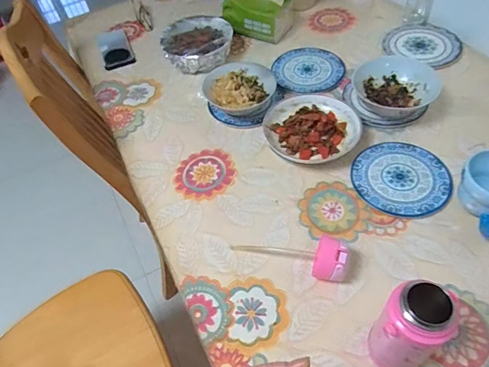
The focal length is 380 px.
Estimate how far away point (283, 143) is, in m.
0.734
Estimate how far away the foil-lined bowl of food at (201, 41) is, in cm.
94.6
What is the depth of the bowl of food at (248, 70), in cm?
82.2
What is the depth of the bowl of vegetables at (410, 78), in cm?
76.0
